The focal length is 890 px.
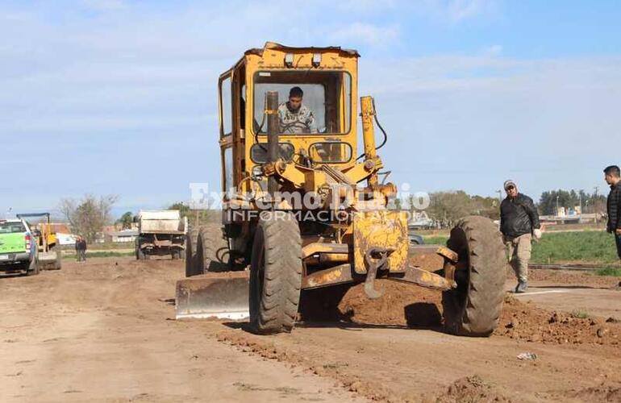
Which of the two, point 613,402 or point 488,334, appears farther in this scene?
point 488,334

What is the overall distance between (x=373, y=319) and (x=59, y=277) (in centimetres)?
1589

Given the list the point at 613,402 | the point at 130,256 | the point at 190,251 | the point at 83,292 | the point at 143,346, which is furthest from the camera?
the point at 130,256

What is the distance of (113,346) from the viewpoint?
8922 mm

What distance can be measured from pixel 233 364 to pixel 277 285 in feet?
5.20

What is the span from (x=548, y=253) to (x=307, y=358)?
1102 inches

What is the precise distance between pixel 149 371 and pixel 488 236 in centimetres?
399

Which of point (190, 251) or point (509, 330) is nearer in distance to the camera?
point (509, 330)

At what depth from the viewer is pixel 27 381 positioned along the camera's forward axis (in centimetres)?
694

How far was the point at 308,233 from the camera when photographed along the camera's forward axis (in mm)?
10758

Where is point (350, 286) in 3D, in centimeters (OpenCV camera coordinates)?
(51, 108, 1136)

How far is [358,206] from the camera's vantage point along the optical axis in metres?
9.36

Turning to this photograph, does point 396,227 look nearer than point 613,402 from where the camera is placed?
No

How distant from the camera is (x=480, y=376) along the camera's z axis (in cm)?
674

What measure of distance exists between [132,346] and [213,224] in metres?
4.87

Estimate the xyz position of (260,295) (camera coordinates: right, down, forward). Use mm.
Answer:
(-516, 977, 9281)

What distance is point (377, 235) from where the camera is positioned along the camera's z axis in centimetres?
892

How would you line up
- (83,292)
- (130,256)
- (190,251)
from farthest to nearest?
(130,256) > (83,292) > (190,251)

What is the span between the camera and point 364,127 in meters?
11.0

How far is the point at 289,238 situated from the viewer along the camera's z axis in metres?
8.95

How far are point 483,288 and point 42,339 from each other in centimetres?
488

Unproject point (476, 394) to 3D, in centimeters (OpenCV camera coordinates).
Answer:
(110, 129, 594)

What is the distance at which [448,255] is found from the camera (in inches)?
378
